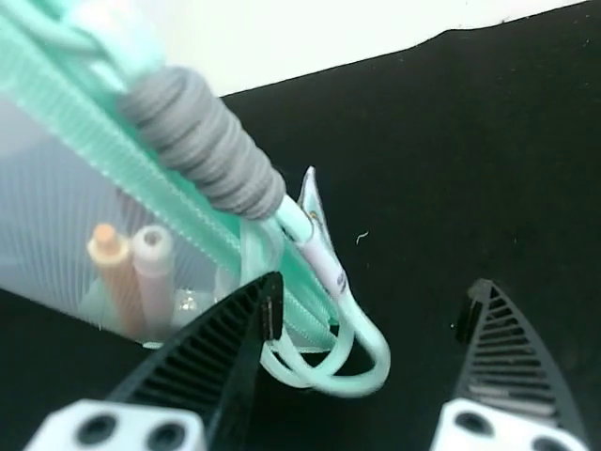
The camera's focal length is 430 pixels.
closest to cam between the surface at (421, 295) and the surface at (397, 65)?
The surface at (421, 295)
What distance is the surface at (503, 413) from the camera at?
2.9 inches
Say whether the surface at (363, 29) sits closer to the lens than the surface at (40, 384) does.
No
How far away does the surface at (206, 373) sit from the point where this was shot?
3.6 inches
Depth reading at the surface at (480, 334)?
4.0 inches
